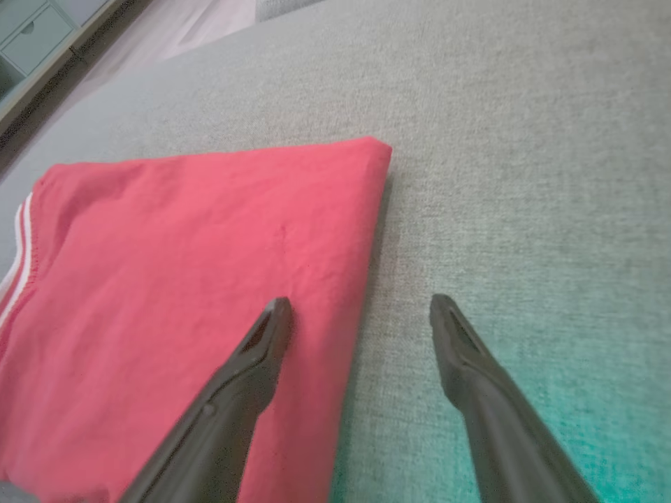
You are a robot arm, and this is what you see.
Question: the depth at the red cloth @ (186, 280)? In centimetres, please.
Answer: Looking through the camera, the red cloth @ (186, 280) is about 12.6 centimeters away.

Question: the depth at the spot at pixel (232, 244)? In centimetres, please.
Answer: Looking through the camera, the spot at pixel (232, 244) is about 12.7 centimeters away.

Question: the depth at the spot at pixel (513, 351)? In centimetres, please.
Answer: Looking through the camera, the spot at pixel (513, 351) is about 9.6 centimeters away.

